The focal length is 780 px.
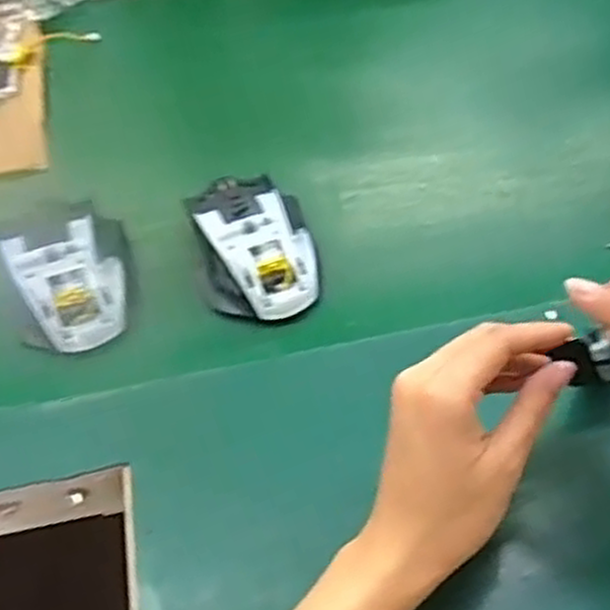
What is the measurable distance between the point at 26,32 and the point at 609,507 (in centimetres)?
57.1

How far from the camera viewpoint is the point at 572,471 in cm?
40.2

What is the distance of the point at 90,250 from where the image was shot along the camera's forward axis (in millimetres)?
503

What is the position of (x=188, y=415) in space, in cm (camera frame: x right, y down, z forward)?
(-6.4, 6.6, 46.7)

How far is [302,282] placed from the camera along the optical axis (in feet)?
1.612

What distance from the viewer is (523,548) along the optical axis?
1.252 feet

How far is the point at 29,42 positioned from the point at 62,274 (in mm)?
262

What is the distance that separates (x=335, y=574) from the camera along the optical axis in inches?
12.91

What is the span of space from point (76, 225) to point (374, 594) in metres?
0.299

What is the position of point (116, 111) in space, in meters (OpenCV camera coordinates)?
(-0.163, -0.173, 0.781)

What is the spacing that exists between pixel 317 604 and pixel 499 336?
13.8 cm

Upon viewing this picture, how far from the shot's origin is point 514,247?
509mm

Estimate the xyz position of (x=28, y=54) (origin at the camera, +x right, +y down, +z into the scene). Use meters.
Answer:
(-0.202, -0.185, 0.666)

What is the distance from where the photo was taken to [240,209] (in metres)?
0.505

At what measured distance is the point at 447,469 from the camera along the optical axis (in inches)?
12.48

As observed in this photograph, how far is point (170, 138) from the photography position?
0.832 metres
